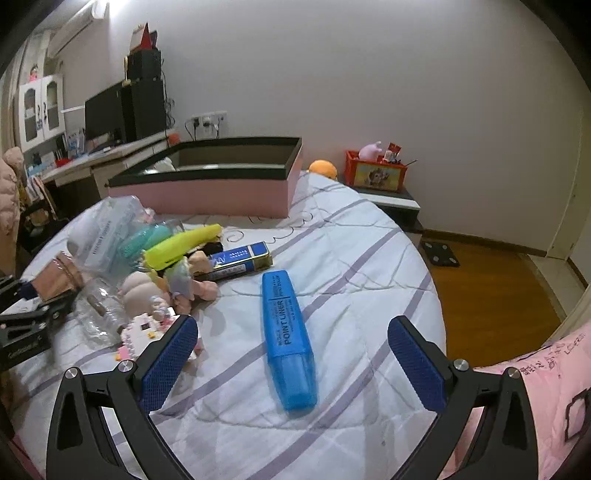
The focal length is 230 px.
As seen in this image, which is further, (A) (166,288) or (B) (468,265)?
(B) (468,265)

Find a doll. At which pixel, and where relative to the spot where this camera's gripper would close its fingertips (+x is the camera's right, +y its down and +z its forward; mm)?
[140,291], offset (-101, -11, -4)

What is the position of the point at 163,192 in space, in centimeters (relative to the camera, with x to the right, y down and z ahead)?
(-16.4, -7.8, 25.2)

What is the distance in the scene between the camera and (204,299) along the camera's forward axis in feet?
0.527

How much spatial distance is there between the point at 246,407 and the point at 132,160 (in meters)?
1.238

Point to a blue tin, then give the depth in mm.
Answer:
(239, 258), 182 mm

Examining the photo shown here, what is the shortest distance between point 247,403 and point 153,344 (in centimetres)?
6.0

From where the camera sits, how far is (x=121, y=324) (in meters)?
0.122

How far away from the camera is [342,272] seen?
0.184 metres

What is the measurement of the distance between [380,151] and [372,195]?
0.262m

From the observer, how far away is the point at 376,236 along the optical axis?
0.228 meters

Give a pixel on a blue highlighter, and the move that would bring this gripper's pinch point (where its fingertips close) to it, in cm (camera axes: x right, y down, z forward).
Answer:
[284, 314], offset (-0.5, 0.1, 0.7)

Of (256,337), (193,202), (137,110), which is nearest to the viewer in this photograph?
(256,337)

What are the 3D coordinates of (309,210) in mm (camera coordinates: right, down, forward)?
(22, -51, 271)

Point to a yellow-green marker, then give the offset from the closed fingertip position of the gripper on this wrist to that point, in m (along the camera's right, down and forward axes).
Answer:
[184, 243], offset (-0.081, -0.043, 0.028)

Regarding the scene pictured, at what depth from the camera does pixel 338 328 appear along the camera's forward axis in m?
0.142

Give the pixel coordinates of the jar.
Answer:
[59, 276]

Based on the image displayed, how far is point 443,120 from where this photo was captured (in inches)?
39.54

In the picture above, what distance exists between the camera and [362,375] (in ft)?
0.372

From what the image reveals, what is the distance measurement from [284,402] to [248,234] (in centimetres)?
16.7

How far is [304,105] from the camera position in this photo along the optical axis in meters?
1.097
